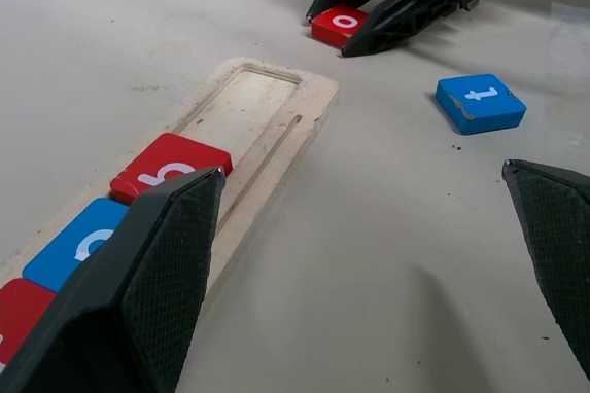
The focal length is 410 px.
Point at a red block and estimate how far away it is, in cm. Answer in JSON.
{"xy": [172, 155], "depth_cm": 14.4}
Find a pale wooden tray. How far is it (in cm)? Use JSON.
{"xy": [259, 111], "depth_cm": 17.6}
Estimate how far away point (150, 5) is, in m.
0.249
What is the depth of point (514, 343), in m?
0.112
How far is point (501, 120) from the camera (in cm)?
17.9
